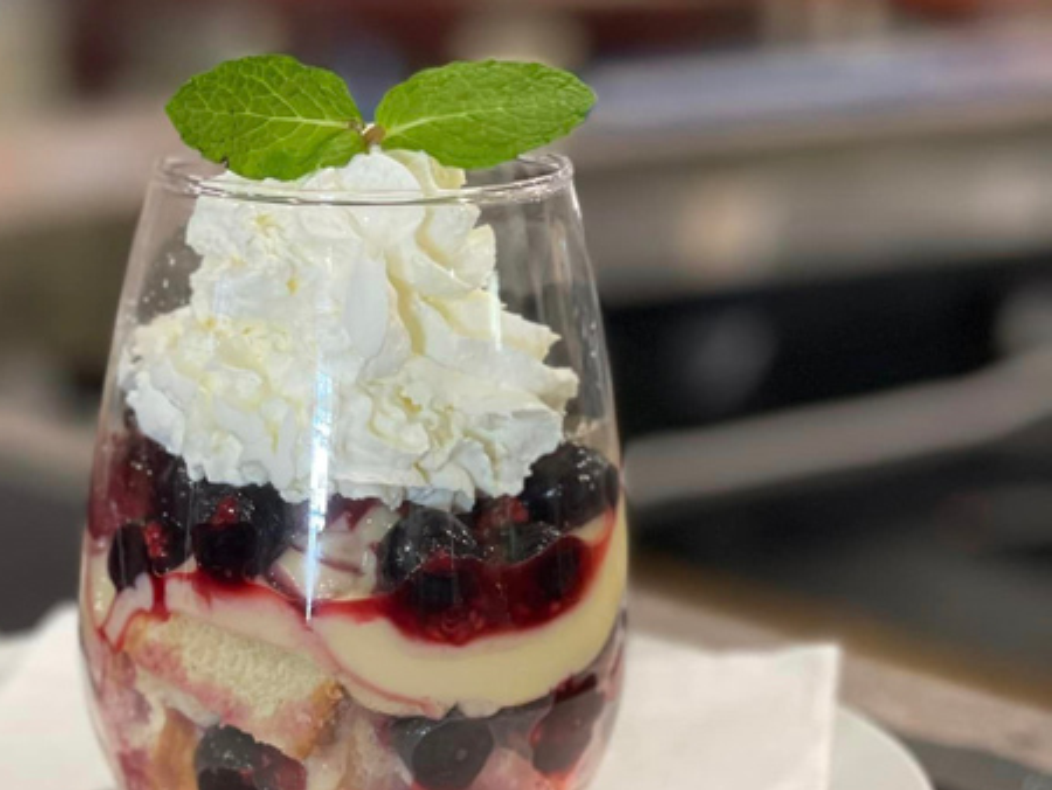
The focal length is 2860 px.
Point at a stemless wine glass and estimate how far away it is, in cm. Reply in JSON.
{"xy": [354, 524], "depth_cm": 43.0}
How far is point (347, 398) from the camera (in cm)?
42.8
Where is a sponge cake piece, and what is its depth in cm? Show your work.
Location: (239, 678)
Edge pixels: (129, 627), (330, 721)
Size in the image = sqrt((330 - 129)^2 + (721 - 627)^2) = 222 px
Actual size ≈ 3.4 cm
Depth = focal length * actual size / size in the image = 2860 * 3.4 / 222 = 43.8 cm
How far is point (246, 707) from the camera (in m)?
0.435
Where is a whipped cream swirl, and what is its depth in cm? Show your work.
Location: (347, 347)
Edge pixels: (141, 328), (576, 379)
Size in the image = sqrt((576 - 141)^2 + (379 - 328)^2) = 438 px
Actual size ≈ 6.6 cm
Depth = focal length * actual size / size in the image = 2860 * 6.6 / 438 = 43.1 cm
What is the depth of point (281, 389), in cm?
43.1
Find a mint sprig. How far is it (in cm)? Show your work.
Location: (410, 115)
Edge pixels: (171, 120), (592, 106)
Size in the image = sqrt((592 - 171)^2 + (120 - 106)^2) = 421 px
Actual size ≈ 6.5 cm
Depth = focal length * actual size / size in the image = 2860 * 6.5 / 421 = 44.2 cm
